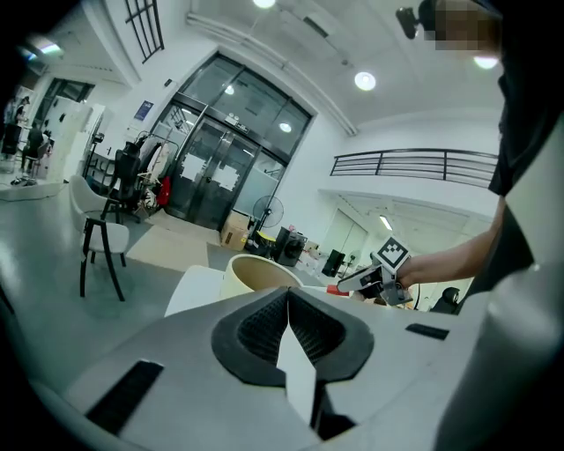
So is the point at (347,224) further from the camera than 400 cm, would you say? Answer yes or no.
Yes.

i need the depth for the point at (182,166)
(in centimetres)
244

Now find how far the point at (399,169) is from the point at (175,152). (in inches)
189

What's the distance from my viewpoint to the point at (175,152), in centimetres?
211

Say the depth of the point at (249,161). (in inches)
124

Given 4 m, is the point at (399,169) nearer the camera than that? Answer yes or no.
Yes.

